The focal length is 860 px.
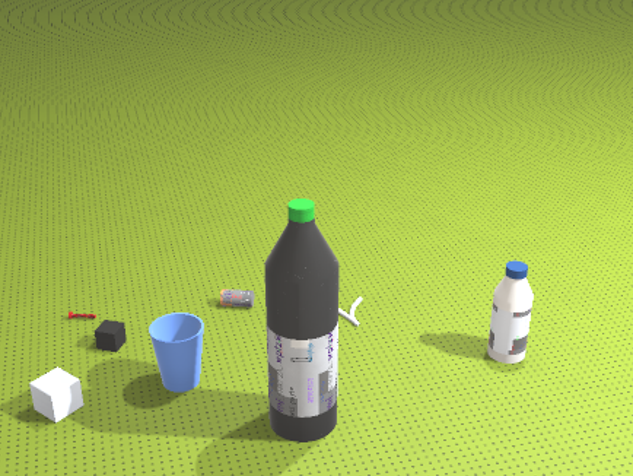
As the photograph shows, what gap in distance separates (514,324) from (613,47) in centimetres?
184.4

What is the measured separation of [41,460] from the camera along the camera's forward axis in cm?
105.3

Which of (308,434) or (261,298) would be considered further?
(261,298)

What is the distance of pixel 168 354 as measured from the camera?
44.58 inches

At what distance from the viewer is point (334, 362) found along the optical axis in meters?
1.05

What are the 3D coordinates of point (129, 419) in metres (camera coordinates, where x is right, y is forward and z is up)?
(-0.244, 1.120, -0.237)

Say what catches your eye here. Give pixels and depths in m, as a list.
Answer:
- bottle (302, 329): 1.001 m
- cup (181, 354): 1.133 m
- cube (56, 394): 1.100 m
- block (110, 336): 1.243 m

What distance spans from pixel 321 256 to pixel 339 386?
10.74 inches

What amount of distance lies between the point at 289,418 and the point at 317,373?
0.08 metres

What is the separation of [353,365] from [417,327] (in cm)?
14.1

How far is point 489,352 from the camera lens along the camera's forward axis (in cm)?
124.3

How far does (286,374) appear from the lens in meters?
1.04

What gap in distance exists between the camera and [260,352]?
1.25 metres

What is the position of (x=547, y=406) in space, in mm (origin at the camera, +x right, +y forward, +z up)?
(310, 1141, -226)

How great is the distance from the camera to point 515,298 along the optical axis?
1.18 m

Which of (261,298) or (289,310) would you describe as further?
(261,298)

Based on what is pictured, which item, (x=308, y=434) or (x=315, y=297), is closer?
(x=315, y=297)

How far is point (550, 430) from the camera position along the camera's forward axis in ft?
3.60
